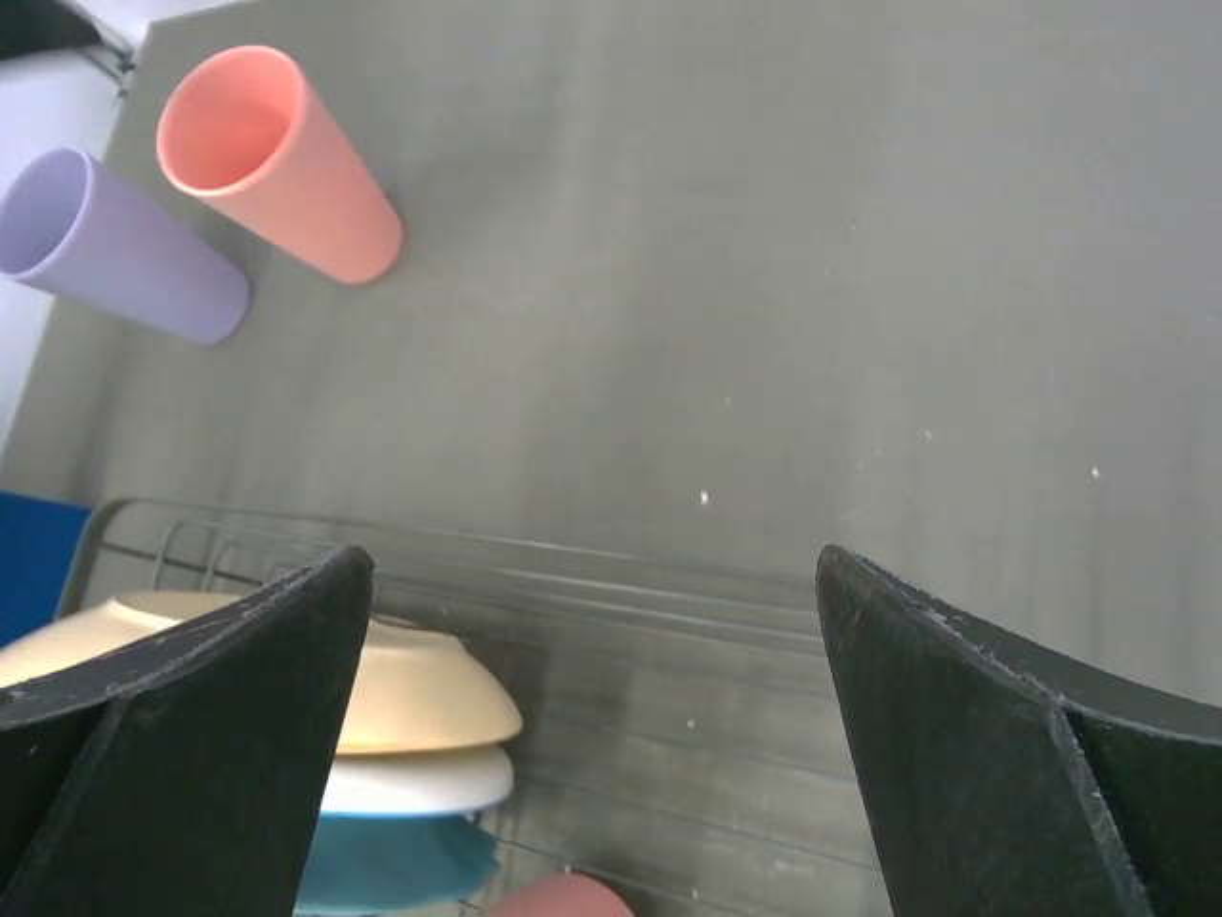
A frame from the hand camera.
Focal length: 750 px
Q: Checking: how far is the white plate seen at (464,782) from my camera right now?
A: 253 mm.
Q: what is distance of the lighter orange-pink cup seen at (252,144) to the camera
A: 424 mm.
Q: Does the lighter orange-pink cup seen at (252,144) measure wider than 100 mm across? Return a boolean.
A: False
